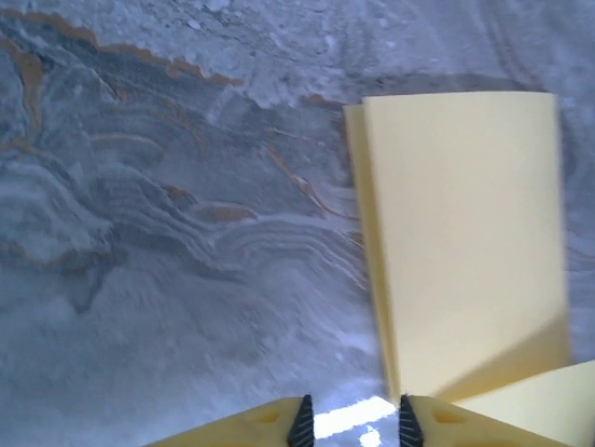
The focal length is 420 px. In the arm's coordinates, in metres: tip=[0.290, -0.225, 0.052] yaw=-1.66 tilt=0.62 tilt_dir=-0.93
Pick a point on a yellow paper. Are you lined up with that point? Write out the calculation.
Yellow paper: pixel (458, 178)
Going straight down, the gripper lands at: (292, 368)
Error right in the picture ≈ 0.064 m
Error up in the picture ≈ 0.061 m
Picture right, in the arm's axes = (cos(yaw), sin(yaw)) = (cos(-1.66), sin(-1.66)) = (-0.089, -0.996)
Picture up, in the arm's axes = (-sin(yaw), cos(yaw)) = (0.996, -0.089)
Move = error right * picture right + error up * picture up = 0.064 * (-0.089, -0.996) + 0.061 * (0.996, -0.089) = (0.055, -0.069) m
Target = tip + move = (0.290, -0.225) + (0.055, -0.069) = (0.345, -0.294) m
Distance to move = sqrt(0.055^2 + (-0.069)^2) = 0.088 m
Lined up (within 0.02 m)? 0.088 >= 0.02, so no
